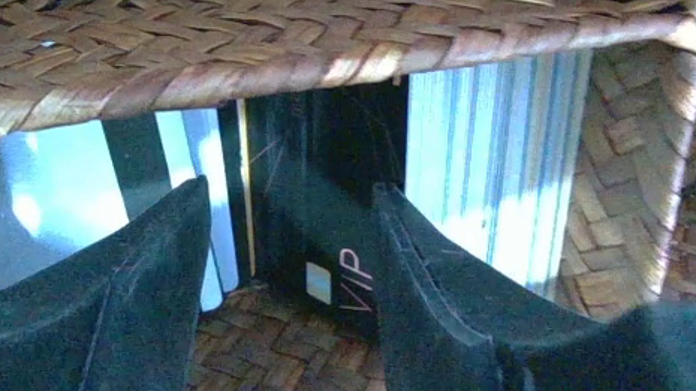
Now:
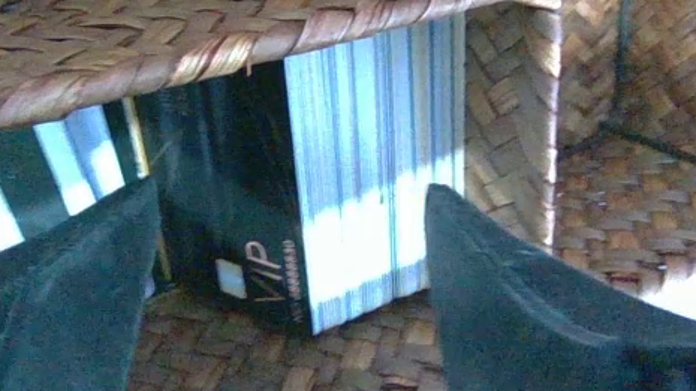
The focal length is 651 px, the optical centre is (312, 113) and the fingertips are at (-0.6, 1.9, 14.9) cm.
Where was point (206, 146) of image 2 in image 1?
[305, 150]
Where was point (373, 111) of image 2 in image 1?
[488, 134]
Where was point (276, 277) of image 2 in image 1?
[366, 287]
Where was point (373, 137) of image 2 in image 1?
[485, 159]
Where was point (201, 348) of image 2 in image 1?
[280, 347]
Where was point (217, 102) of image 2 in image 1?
[317, 108]
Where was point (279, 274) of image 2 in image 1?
[369, 285]
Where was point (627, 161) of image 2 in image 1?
out of view
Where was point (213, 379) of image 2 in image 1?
[291, 380]
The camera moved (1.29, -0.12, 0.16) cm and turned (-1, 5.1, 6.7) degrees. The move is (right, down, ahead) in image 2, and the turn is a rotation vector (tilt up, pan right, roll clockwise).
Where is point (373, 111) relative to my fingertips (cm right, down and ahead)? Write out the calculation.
Same point in image 1: (488, 134)
Lens distortion: small
Corrected for the turn = (488, 134) rotated by (1, -5.1, -6.7) degrees = (428, 105)
Parallax in x = 428 - 373 = 55 px
Pixels from centre = 428 - 312 = 116 px
Depth = (focal length * move right - pixels from centre * move ahead) / parallax = (651 * 1.29 - 116 * 0.16) / 55 = (839.79 - 18.56) / 55 = 821.23 / 55 = 14.9 cm
Right of the camera = (x - centre x) * depth / focal length = (373 - 312) * 14.9 / 651 = 1.4 cm
Down from the camera = (y - centre y) * depth / focal length = (111 - 113) * 14.9 / 651 = 0.0 cm
Offset = (right, down, depth) - fingertips = (1.4, 0.0, 14.9) - (-0.6, 1.9, 14.9) = (2.0, -1.9, 0.0) cm
Between the fingers? maybe
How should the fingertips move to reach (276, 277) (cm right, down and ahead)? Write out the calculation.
Same point in image 1: (366, 287)
Lens distortion: small
Corrected for the turn = (366, 287) rotated by (1, -5.1, -6.7) degrees = (327, 270)
Parallax in x = 327 - 276 = 51 px
Pixels from centre = 327 - 312 = 15 px
Depth = (focal length * move right - pixels from centre * move ahead) / parallax = (651 * 1.29 - 15 * 0.16) / 51 = (839.79 - 2.4) / 51 = 837.39 / 51 = 16.4 cm
Right of the camera = (x - centre x) * depth / focal length = (276 - 312) * 16.4 / 651 = -0.9 cm
Down from the camera = (y - centre y) * depth / focal length = (277 - 113) * 16.4 / 651 = 4.1 cm
Offset = (right, down, depth) - fingertips = (-0.9, 4.1, 16.4) - (-0.6, 1.9, 14.9) = (-0.3, 2.2, 1.5) cm
Between the fingers? no
